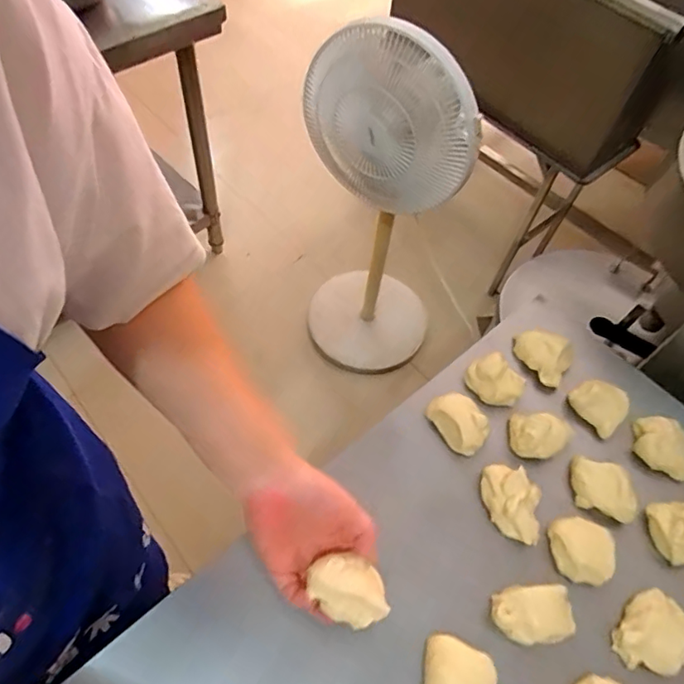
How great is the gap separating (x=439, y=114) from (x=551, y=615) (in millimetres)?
729

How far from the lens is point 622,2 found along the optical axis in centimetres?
109.8

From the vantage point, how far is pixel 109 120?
0.928 ft

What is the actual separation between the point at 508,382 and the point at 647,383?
0.177 metres

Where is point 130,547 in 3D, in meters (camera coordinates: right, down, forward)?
(-0.233, 0.226, 0.587)

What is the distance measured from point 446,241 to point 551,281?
1.942 ft

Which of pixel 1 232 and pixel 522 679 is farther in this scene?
pixel 522 679

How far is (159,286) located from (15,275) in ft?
0.484

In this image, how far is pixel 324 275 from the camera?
1806mm

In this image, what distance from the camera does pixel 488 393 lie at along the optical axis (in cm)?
62.9

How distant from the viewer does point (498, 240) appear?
174.7 centimetres

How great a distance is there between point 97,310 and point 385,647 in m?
0.469

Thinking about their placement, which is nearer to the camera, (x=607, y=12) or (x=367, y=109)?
(x=367, y=109)

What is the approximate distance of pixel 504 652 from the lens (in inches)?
21.80

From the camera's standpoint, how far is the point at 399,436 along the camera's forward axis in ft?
2.104

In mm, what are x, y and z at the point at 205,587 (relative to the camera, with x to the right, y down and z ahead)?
(-163, 293, 642)

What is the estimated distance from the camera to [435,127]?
0.892 meters

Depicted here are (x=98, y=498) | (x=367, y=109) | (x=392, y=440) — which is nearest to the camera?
(x=98, y=498)

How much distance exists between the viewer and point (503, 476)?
56.8 centimetres

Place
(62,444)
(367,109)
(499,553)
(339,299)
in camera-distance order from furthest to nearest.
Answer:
(339,299), (367,109), (499,553), (62,444)

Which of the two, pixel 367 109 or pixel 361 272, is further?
pixel 361 272

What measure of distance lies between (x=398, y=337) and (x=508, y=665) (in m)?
1.121

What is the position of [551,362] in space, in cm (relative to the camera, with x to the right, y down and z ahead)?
(24.8, 2.4, 64.0)
